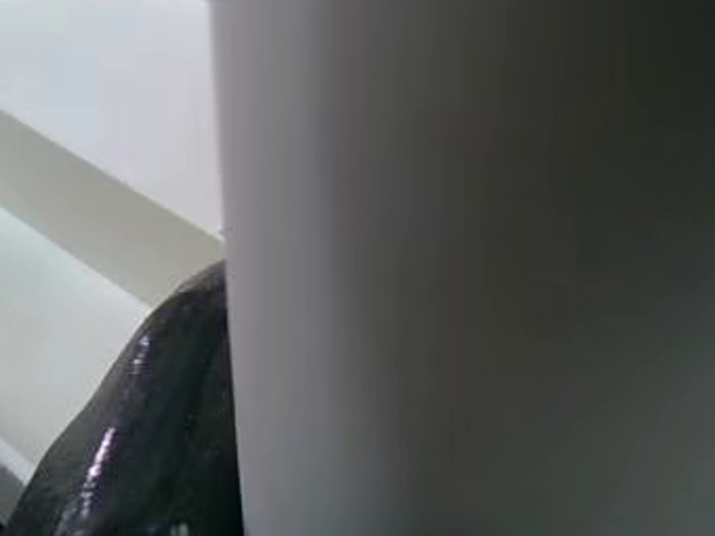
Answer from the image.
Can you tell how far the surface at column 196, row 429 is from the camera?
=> 6.1 cm.
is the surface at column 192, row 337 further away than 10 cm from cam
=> No.
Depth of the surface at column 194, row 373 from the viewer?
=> 6.5 cm.
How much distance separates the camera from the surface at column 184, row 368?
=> 6.5 cm.
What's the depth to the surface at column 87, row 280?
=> 14.1 cm.
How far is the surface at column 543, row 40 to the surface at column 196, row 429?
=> 3.6 cm.
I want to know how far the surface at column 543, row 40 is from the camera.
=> 4.7 cm.
